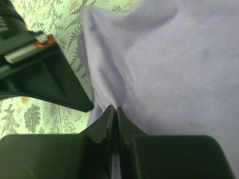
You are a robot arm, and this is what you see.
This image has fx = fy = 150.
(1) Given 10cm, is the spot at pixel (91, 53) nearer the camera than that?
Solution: No
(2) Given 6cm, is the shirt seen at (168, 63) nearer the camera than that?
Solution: No
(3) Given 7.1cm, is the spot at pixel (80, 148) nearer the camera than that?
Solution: Yes
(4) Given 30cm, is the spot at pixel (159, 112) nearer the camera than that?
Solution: Yes
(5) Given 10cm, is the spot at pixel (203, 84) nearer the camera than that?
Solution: No
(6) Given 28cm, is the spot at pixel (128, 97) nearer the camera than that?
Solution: Yes
